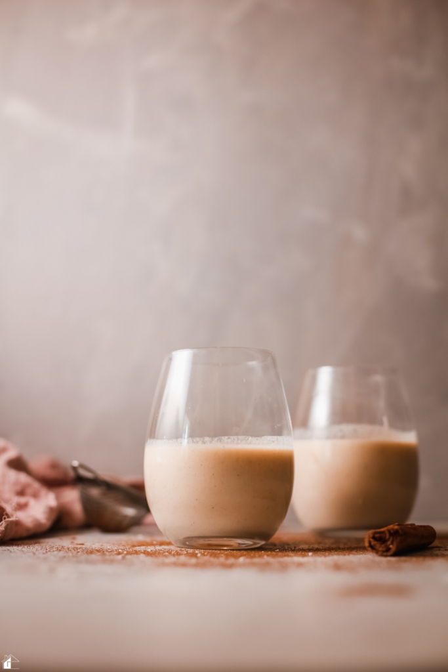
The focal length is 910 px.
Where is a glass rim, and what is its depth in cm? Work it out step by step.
Position in the image: (227, 348)
Endpoints: (166, 355), (273, 352)
Size in the image = √((273 − 166)² + (355 − 352)²) = 107 px
True size ≈ 6.6 cm
Distance = focal length × true size ÷ size in the image = 910 × 6.6 ÷ 107 = 56.1 cm
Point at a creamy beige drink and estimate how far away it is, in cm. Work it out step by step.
Position in the image: (220, 486)
Endpoints: (147, 491), (292, 483)
Size in the image = √((292 − 147)² + (491 − 483)²) = 145 px
True size ≈ 8.6 cm
Distance = focal length × true size ÷ size in the image = 910 × 8.6 ÷ 145 = 54.0 cm
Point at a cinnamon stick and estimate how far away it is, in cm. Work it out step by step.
Position in the image: (399, 538)
Endpoints: (365, 543), (435, 533)
Size in the image = √((435 − 365)² + (543 − 533)²) = 71 px
True size ≈ 4.2 cm
Distance = focal length × true size ÷ size in the image = 910 × 4.2 ÷ 71 = 53.8 cm
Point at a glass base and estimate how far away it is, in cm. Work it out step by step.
Position in the image: (219, 543)
Endpoints: (176, 543), (264, 543)
Size in the image = 264 − 176 = 88 px
True size ≈ 5.3 cm
Distance = focal length × true size ÷ size in the image = 910 × 5.3 ÷ 88 = 54.8 cm
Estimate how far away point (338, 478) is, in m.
0.641
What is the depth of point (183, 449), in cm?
54.2
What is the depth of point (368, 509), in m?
0.639
